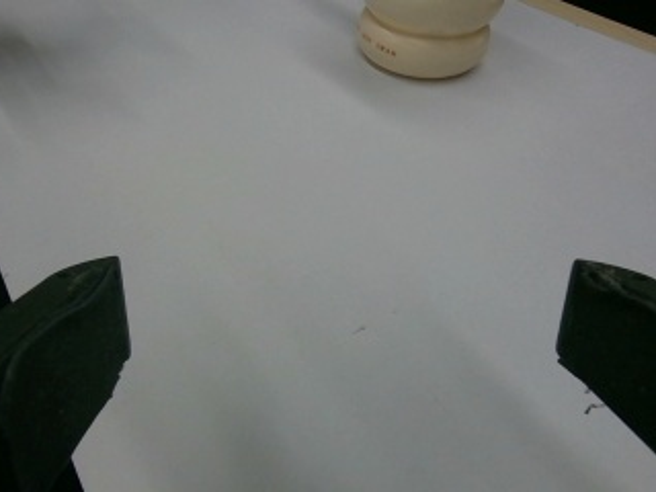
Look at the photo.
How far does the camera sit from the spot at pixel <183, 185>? 25.0cm
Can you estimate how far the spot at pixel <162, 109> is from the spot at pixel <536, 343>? 26.4cm
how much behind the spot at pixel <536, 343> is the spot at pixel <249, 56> 15.2cm
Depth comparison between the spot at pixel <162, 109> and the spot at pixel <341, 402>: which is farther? The spot at pixel <162, 109>
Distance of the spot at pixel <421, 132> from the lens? 29.7cm
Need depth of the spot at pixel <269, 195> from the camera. 24.9cm
